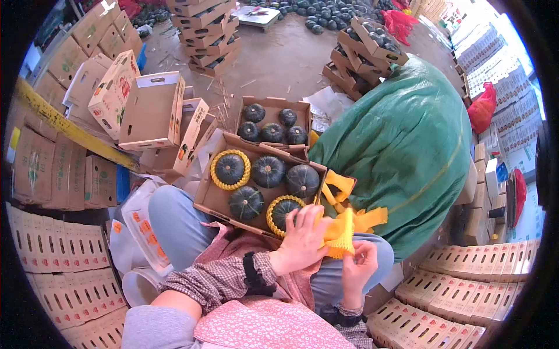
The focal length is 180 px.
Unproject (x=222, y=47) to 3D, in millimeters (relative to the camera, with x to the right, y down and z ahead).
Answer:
(-319, -678, 821)

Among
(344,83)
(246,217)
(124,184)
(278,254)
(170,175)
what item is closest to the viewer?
(278,254)

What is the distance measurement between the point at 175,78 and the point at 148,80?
0.15m

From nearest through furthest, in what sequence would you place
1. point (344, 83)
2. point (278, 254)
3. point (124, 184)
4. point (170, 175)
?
point (278, 254), point (170, 175), point (124, 184), point (344, 83)

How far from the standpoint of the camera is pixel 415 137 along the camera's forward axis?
1.673 feet

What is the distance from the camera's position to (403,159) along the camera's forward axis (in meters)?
0.57

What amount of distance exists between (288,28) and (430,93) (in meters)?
1.16

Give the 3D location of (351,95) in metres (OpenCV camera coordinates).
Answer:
(0.444, -0.420, 0.951)

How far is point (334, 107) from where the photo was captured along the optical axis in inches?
34.51

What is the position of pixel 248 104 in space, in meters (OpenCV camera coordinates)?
(-0.128, -0.269, 0.750)

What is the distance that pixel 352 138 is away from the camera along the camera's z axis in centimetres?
67.3

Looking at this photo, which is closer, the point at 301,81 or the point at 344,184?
the point at 344,184

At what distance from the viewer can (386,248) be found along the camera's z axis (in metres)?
0.36

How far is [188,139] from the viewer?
0.61m

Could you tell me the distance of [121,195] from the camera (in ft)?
2.11

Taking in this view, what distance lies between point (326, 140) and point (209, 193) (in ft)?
1.61

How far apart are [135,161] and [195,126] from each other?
32.8 centimetres

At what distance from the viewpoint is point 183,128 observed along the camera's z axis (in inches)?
26.74

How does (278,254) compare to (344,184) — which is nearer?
(278,254)

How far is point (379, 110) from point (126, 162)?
3.508 feet

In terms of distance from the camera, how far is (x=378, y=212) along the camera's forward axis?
60.3 centimetres

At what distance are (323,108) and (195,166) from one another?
2.374ft
